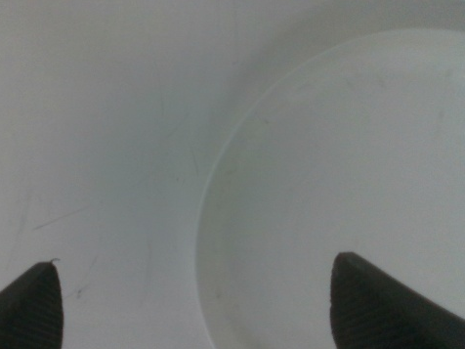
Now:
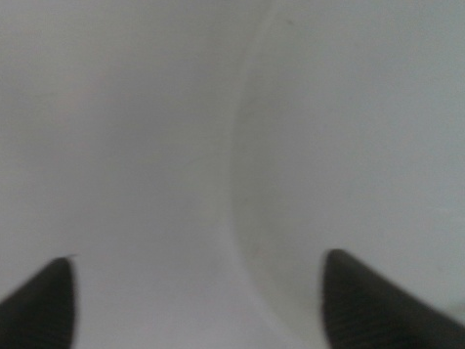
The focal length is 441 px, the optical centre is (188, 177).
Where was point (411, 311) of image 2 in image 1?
on the gripper
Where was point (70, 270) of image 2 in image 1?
on the gripper
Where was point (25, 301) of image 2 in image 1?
on the gripper
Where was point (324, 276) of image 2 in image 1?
on the gripper
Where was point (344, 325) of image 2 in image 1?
on the gripper
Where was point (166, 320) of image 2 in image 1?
out of view
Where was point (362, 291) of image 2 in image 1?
on the gripper
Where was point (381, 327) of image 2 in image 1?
on the gripper
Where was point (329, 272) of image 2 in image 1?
on the gripper
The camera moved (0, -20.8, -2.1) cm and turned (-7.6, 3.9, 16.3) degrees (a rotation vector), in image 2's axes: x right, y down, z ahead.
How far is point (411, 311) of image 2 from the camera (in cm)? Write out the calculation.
Match in image 1: it moves with the camera, so can't triangulate
Depth by eye ≈ 8.4 cm
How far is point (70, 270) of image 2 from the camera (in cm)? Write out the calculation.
Match in image 1: it moves with the camera, so can't triangulate
Depth by eye ≈ 11.5 cm
